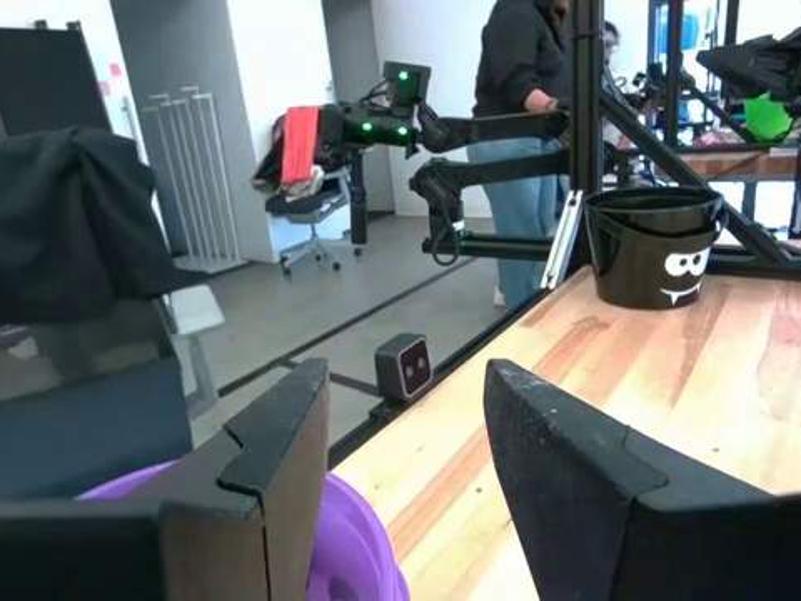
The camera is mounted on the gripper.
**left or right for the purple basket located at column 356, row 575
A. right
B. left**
B

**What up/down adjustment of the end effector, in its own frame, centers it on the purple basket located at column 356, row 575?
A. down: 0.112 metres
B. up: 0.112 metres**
A

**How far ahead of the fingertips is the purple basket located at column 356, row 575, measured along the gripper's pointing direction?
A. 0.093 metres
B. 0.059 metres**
B

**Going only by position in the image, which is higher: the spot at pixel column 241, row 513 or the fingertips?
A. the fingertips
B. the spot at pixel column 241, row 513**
A

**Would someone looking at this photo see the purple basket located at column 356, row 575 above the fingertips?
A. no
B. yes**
A

